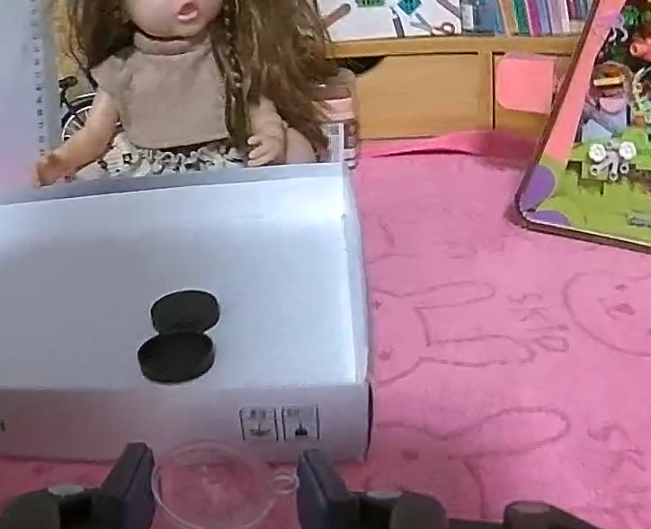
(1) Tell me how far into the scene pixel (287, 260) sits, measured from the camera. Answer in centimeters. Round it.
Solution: 37 cm
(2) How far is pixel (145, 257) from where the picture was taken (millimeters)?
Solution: 384 mm
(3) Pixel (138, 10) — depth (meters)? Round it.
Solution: 0.42 m
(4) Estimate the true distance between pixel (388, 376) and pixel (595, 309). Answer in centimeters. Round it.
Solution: 12 cm
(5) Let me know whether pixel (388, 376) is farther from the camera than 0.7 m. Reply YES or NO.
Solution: NO
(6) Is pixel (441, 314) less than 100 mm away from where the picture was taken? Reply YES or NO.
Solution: NO
